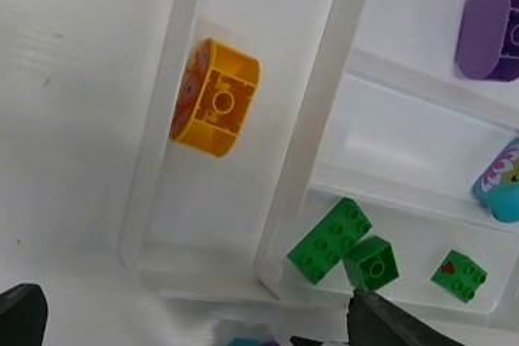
Assuming grippers parked at each side edge of the image and the closer one picks things up, will the right gripper pick up the purple lego at (501, 26)? Yes
If the arm picks up the green brick at (370, 263) and sets it down on the purple lego at (501, 26), is its sideways motion in the image leftward? No
If the gripper pushed the green brick at (370, 263) sideways away from itself, which way would the green brick at (370, 263) slide, right or left, from the camera's view? Right
